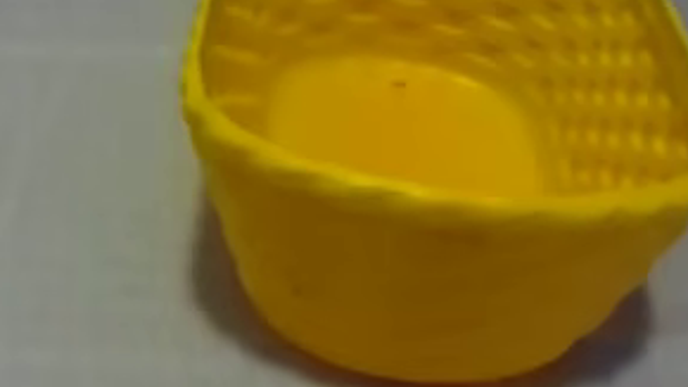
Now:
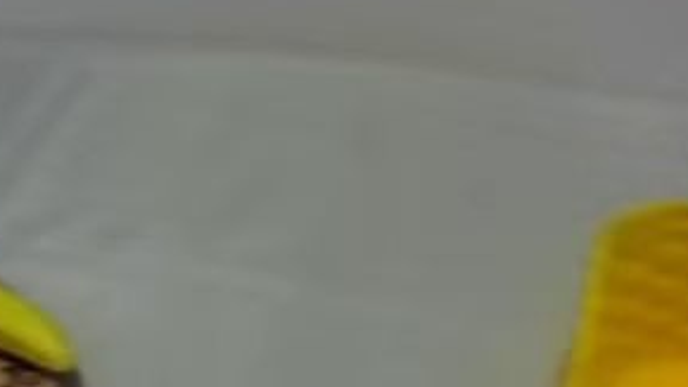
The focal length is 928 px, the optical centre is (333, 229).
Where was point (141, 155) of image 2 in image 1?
out of view
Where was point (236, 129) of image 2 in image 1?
out of view
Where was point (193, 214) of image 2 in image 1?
out of view
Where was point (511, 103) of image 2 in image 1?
out of view
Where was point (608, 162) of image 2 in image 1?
out of view
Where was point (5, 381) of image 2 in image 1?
out of view
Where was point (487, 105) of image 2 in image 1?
out of view
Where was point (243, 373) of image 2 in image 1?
out of view
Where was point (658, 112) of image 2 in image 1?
out of view
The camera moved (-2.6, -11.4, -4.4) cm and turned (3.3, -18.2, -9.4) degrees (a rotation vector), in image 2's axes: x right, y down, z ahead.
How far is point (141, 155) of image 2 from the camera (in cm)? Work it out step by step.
In image 1: out of view, so can't triangulate
Depth ≈ 57.8 cm
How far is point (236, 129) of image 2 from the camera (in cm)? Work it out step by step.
In image 1: out of view, so can't triangulate
Depth ≈ 59.6 cm
